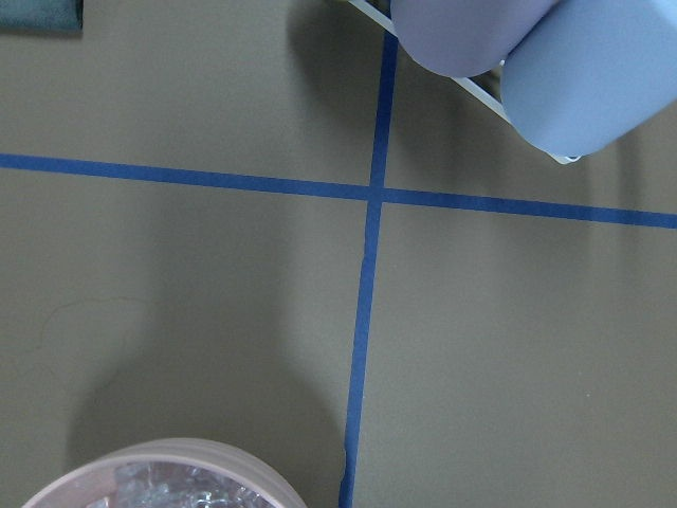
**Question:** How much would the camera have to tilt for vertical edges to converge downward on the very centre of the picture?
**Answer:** 3 deg

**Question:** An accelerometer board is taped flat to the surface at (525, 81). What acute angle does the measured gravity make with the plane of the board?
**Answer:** 14 deg

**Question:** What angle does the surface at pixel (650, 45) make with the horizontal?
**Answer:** 66 deg

